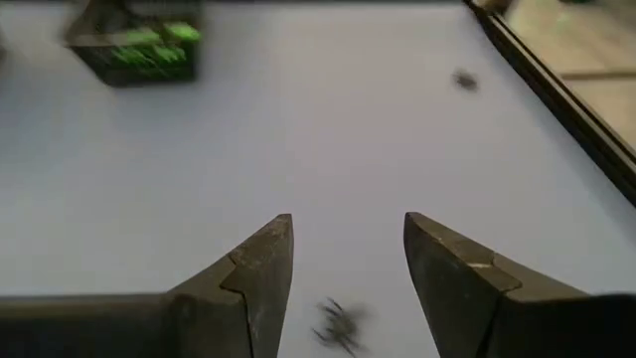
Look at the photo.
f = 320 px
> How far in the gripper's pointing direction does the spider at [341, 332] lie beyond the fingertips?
Approximately 47 mm
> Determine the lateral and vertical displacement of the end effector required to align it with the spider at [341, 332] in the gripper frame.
4 mm to the right, then 93 mm down
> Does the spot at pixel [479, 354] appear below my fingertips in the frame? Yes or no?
Yes
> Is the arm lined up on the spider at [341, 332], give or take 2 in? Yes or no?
No
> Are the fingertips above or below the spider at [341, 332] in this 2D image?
Above
